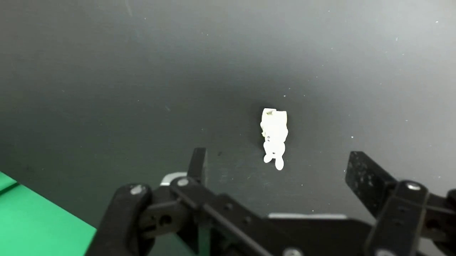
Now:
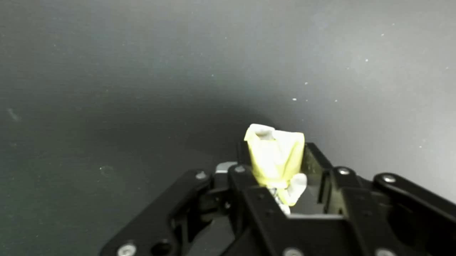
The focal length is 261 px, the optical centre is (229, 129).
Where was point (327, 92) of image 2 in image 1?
[301, 90]
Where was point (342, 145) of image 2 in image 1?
[311, 114]
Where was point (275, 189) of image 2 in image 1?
[275, 133]
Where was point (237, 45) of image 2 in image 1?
[258, 72]
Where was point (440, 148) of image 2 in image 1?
[361, 113]
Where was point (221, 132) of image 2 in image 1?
[253, 110]
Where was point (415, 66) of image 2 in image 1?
[342, 76]
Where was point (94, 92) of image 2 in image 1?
[199, 95]
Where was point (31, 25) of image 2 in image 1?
[175, 70]
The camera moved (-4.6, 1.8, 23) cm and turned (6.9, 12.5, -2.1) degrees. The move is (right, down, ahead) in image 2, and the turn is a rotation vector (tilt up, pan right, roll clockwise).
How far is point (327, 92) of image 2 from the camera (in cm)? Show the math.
In image 1: (301, 90)
Lens distortion: small
Corrected for the turn = (301, 90) rotated by (-6.9, -12.5, 2.1) degrees = (243, 124)
Disparity in x = 243 - 327 = -84 px
Pixels from centre = 243 - 229 = 14 px
Depth = (focal length * move right - pixels from centre * move ahead) / disparity = (261 * (-4.6) - 14 * 23) / (-84) = (-1200.6 - 322) / (-84) = -1522.6 / (-84) = 18.1 cm
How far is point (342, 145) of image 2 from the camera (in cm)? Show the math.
In image 1: (311, 114)
Lens distortion: small
Corrected for the turn = (311, 114) rotated by (-6.9, -12.5, 2.1) degrees = (251, 147)
Disparity in x = 251 - 342 = -91 px
Pixels from centre = 251 - 229 = 22 px
Depth = (focal length * move right - pixels from centre * move ahead) / disparity = (261 * (-4.6) - 22 * 23) / (-91) = (-1200.6 - 506) / (-91) = -1706.6 / (-91) = 18.8 cm
